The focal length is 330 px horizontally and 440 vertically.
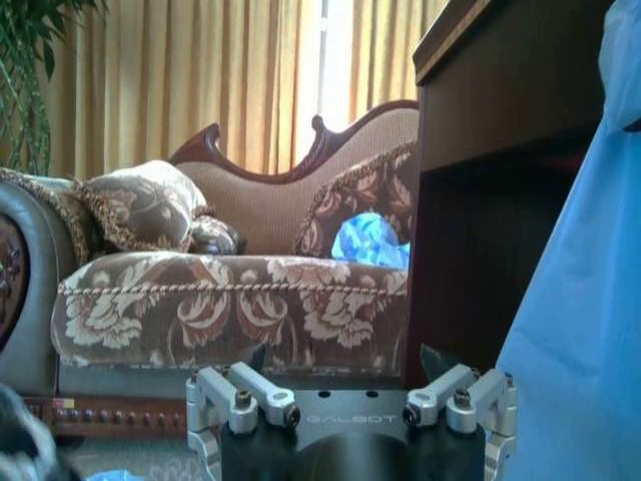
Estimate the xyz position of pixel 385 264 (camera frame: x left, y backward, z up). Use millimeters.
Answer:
(-204, -1082, -43)

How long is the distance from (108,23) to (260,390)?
9.043ft

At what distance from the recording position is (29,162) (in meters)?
2.07

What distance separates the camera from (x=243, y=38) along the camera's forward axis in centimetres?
227.2

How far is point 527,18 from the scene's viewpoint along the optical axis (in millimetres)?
317

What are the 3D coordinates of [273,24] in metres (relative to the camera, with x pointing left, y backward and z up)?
(0.348, -2.270, 1.166)

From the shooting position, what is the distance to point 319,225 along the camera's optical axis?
1470 millimetres

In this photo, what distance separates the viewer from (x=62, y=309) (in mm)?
828

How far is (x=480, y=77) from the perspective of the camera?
0.40m

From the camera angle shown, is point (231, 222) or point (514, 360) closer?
point (514, 360)

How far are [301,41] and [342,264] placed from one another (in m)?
1.74

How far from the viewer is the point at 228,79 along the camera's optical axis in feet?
7.48

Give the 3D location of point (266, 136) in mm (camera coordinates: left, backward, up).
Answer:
(403, -2314, 586)

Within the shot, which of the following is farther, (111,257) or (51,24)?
(51,24)

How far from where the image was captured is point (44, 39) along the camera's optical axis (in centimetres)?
179.2

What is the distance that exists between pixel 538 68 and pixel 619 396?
8.73 inches

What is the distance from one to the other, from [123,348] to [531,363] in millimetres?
899

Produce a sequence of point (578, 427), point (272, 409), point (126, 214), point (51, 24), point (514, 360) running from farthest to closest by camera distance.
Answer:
point (51, 24)
point (126, 214)
point (514, 360)
point (578, 427)
point (272, 409)

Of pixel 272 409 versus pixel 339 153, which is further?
pixel 339 153

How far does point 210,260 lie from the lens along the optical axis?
3.007ft

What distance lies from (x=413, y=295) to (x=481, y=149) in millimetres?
248

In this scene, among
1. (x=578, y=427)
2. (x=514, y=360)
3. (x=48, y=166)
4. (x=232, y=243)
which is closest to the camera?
(x=578, y=427)

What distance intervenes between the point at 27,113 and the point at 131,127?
57.4 cm
